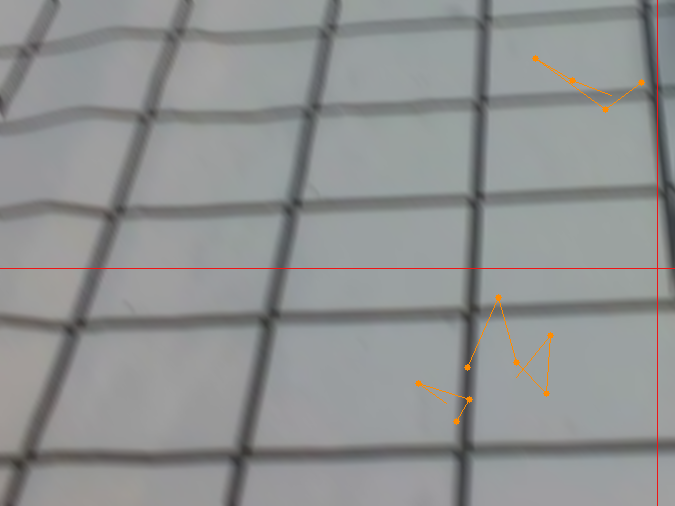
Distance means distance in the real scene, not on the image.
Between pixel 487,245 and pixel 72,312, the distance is 0.106 metres.
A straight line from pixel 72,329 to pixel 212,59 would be 0.113 metres long.
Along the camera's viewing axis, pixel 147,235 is 0.341 metres out.
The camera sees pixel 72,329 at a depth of 0.320 metres.
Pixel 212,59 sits 0.396 metres from the camera.
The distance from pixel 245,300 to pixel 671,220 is 0.108 metres.
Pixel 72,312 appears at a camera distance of 0.324 metres.
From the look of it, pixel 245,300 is 0.317 metres from the camera.
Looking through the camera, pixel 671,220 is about 0.310 metres away.
